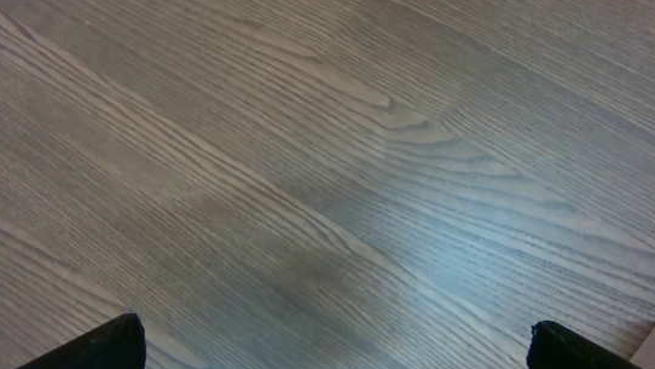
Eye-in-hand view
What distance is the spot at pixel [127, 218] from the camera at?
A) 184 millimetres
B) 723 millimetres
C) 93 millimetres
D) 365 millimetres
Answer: D)
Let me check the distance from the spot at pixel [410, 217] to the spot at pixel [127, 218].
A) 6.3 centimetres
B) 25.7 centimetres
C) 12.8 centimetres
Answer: B)
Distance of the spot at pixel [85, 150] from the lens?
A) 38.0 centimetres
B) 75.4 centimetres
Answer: A)
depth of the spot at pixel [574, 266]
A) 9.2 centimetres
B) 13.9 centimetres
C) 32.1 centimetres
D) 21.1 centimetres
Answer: C)
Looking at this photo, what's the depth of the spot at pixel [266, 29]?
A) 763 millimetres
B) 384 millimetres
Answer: B)
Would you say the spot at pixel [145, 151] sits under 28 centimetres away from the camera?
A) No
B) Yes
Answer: A)
